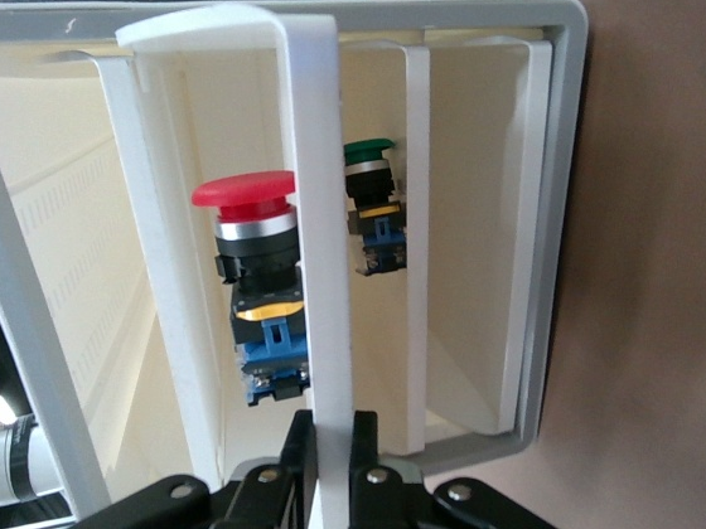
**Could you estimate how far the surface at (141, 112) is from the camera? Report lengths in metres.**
0.209 metres.

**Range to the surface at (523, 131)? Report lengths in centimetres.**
26.1 centimetres.

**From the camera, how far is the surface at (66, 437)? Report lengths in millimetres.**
250 millimetres.

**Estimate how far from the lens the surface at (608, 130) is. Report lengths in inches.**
9.3 inches.

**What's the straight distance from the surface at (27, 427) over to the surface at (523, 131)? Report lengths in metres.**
0.571 metres.

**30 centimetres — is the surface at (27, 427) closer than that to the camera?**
No.

